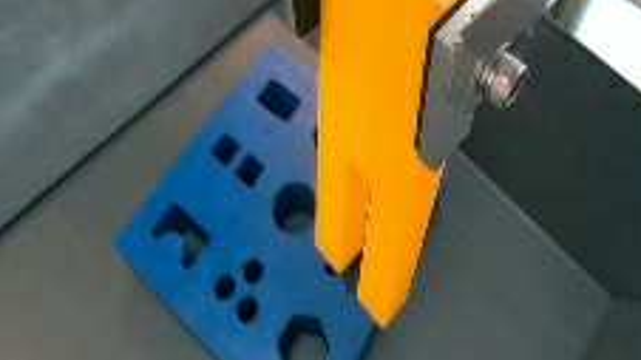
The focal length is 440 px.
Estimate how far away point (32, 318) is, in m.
0.425
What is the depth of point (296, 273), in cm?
39.5
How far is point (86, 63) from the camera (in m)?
0.488
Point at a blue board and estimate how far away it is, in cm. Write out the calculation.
Position in the image: (225, 239)
Opposite edges: (194, 141), (373, 330)
Size in pixels = sqrt((373 - 194)^2 + (330 - 141)^2) = 260 px
Physical size: about 22.7 cm
Depth = focal length * physical size / size in pixels = 440 * 22.7 / 260 = 38.4 cm
